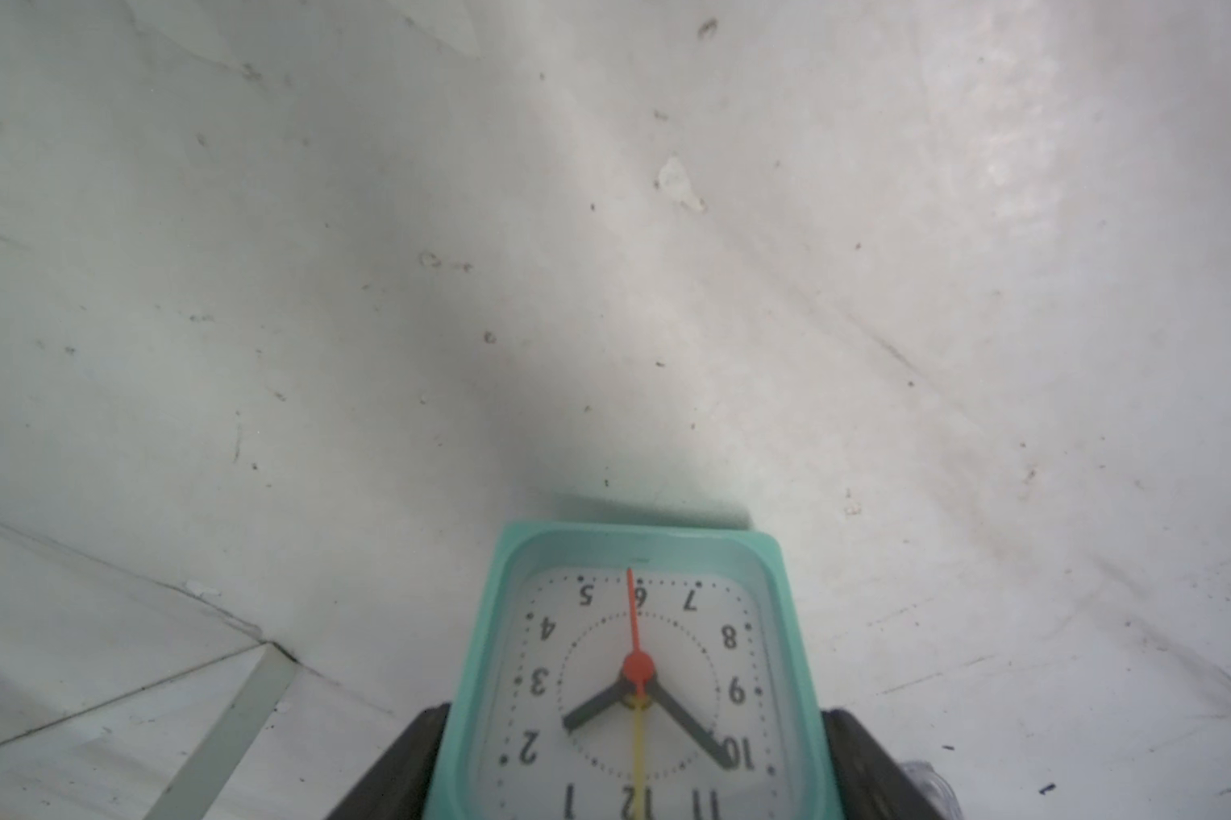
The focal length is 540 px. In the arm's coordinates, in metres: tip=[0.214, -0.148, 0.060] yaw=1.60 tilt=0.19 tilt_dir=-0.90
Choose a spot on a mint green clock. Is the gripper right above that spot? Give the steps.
Mint green clock: pixel (635, 788)
Going straight down, the gripper lands at: (670, 544)
Error right in the picture ≈ 0.001 m
Error up in the picture ≈ 0.012 m (measured in the arm's xy plane; from this camera angle, the point appears below the landing spot)
Picture right, in the arm's axes = (cos(yaw), sin(yaw)) = (cos(1.60), sin(1.60)) = (-0.029, 1.000)
Picture up, in the arm's axes = (-sin(yaw), cos(yaw)) = (-1.000, -0.029)
Move = error right · picture right + error up · picture up = 0.001 · (-0.029, 1.000) + 0.012 · (-1.000, -0.029) = (-0.012, 0.001) m
Goal = tip + move = (0.214, -0.148) + (-0.012, 0.001) = (0.202, -0.147) m
Length of the move = √((-0.012)² + 0.001²) = 0.012 m
Lined up (within 0.02 m)? 0.012 < 0.02, so yes
